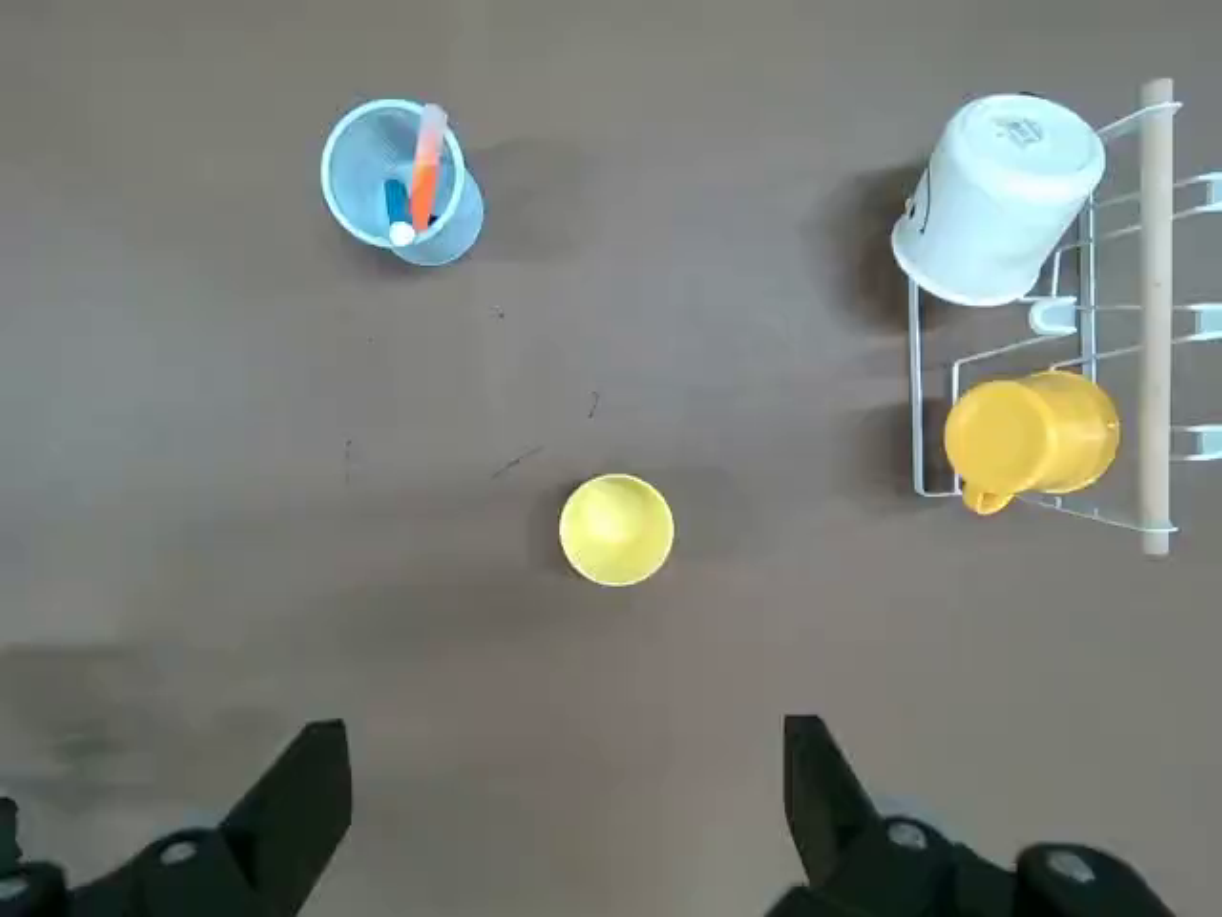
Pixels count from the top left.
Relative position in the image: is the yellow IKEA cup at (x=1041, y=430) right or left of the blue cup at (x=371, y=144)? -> Right
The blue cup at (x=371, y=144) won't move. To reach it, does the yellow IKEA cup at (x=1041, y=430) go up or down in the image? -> Up
